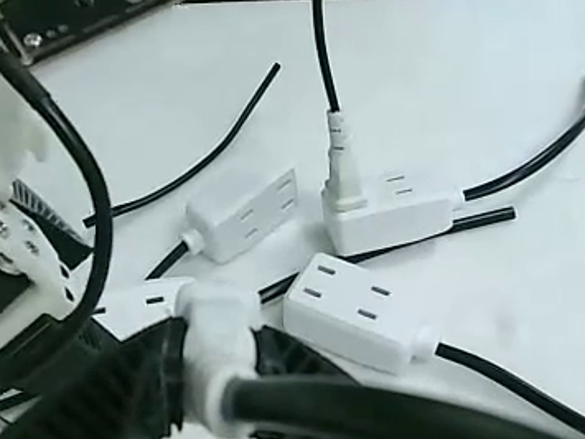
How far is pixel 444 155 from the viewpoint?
0.341 metres

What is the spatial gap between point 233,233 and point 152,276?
3.7 cm

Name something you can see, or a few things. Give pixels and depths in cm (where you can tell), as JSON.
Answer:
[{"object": "white plug", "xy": [215, 320]}, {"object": "socket", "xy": [365, 309], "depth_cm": 26.2}]

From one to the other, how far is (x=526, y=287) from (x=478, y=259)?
2.1 cm

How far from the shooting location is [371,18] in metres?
0.423

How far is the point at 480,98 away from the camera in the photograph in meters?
0.367

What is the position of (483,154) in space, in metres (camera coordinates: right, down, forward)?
(0.086, -0.029, 0.340)

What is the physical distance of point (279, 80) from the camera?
0.391 metres

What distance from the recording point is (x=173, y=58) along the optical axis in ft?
1.358

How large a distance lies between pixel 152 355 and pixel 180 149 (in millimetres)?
255

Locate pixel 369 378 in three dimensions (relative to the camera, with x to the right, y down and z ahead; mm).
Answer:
(28, 57, 266)

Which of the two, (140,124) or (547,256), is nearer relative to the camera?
(547,256)

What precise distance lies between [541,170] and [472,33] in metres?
0.110

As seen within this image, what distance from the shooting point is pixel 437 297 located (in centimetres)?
28.7

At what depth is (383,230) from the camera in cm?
29.2

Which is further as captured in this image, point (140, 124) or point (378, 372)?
point (140, 124)

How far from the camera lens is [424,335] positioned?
25.6 centimetres

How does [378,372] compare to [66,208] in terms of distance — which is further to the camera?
[66,208]
